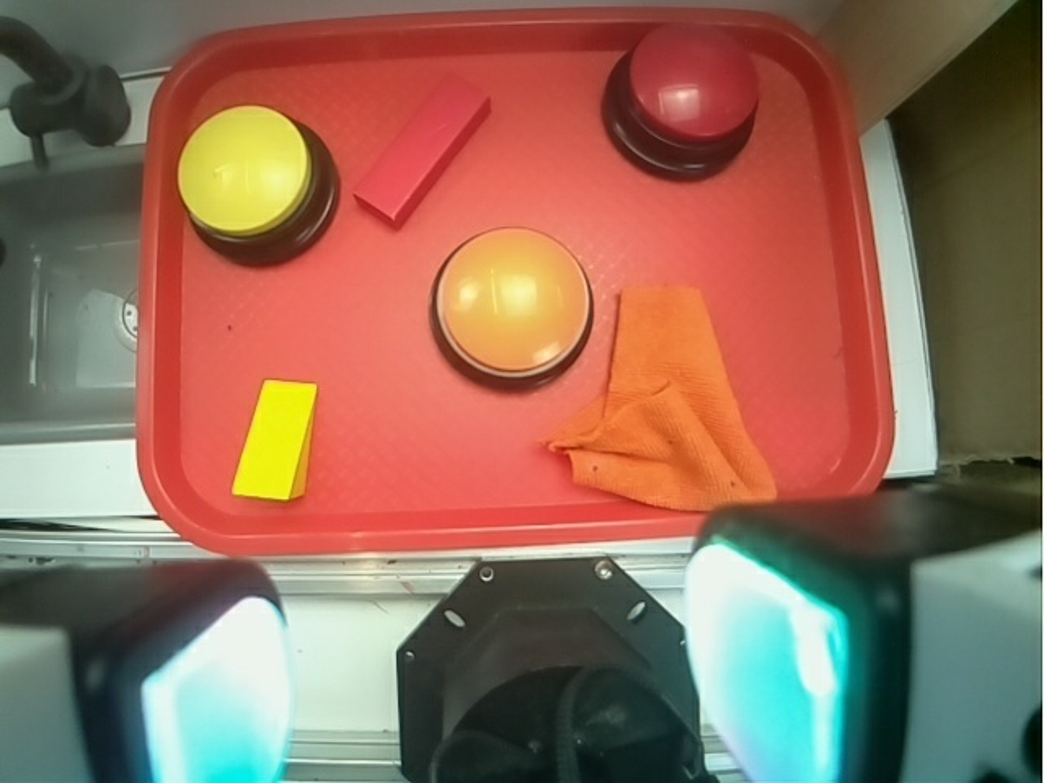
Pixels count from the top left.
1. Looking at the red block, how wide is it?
about 1.3 inches
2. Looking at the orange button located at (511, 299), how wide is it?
about 3.3 inches
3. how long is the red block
about 3.6 inches
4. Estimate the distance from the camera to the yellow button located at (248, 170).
about 10.7 inches
